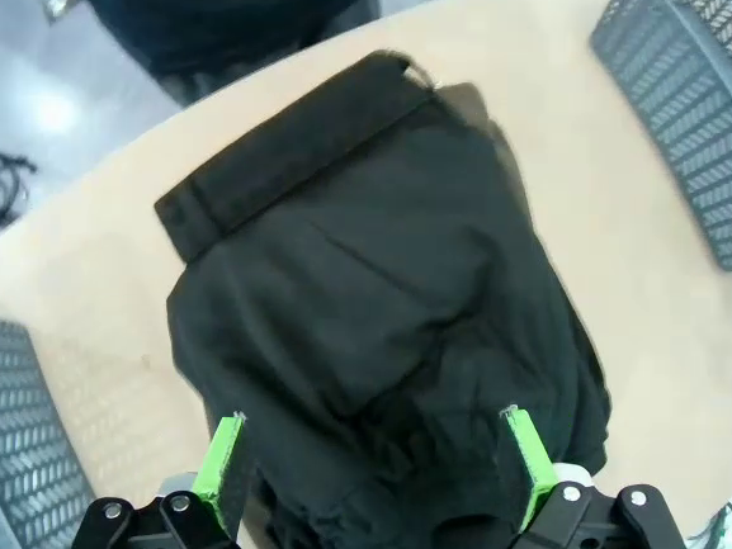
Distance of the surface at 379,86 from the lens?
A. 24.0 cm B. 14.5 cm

A.

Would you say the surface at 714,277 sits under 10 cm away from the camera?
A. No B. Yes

A.

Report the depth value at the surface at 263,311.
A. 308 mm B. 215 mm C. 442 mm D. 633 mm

B.

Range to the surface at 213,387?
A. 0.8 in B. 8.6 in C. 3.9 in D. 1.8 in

B.

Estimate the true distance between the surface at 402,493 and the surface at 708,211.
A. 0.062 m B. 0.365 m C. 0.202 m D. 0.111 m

B.

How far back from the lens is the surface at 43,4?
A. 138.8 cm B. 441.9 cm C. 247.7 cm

A.

